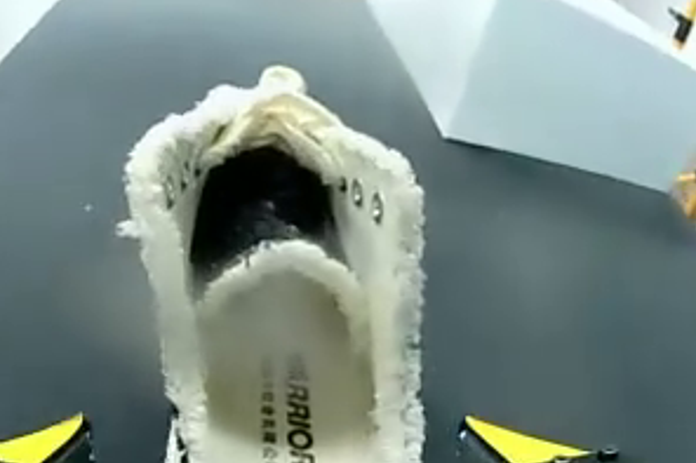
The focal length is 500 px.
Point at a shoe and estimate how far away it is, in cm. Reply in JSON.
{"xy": [273, 224], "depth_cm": 16.4}
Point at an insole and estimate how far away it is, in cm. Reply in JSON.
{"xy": [290, 454], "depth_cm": 15.4}
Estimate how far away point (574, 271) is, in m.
0.289
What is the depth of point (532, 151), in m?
0.382
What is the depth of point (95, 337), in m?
0.203
